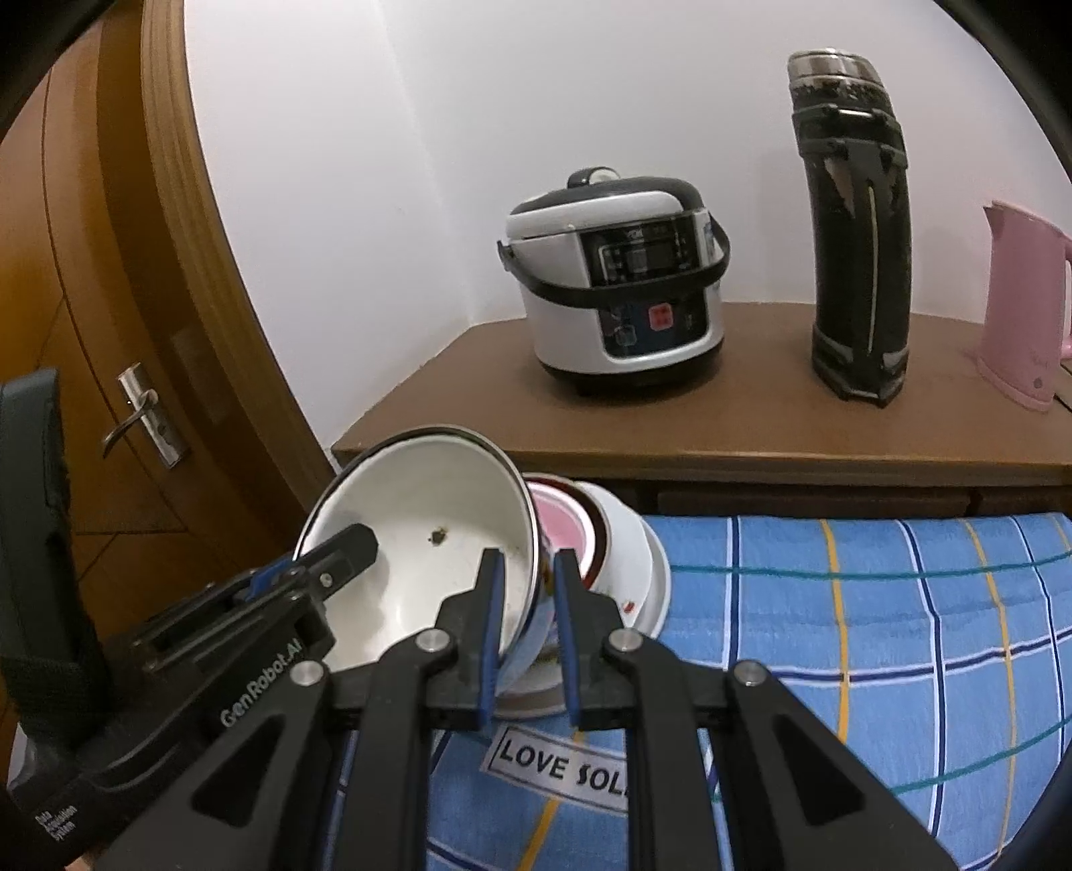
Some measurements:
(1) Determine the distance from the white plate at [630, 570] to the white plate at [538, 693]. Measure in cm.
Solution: ~9.5 cm
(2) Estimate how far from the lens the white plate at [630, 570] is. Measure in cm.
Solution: ~24.5 cm
